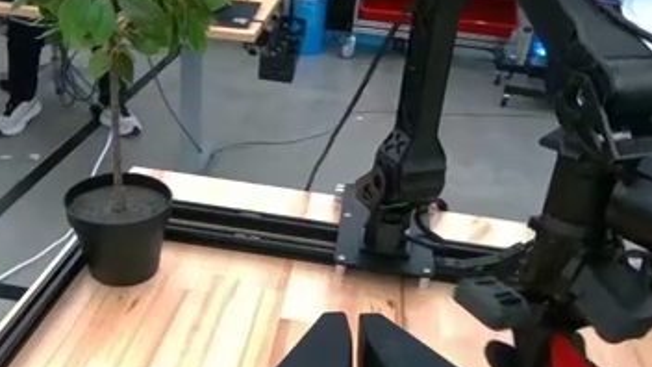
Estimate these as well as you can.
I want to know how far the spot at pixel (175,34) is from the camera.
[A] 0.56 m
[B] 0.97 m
A
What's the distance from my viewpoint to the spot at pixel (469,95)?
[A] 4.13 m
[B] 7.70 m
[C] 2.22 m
A
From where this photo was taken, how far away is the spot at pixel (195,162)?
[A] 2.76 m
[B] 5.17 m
A
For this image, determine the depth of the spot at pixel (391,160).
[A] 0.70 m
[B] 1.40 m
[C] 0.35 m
A
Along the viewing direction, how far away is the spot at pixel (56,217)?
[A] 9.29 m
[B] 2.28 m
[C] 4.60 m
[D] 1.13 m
B
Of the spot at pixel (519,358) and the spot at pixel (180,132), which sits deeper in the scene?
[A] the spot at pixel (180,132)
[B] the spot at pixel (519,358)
A
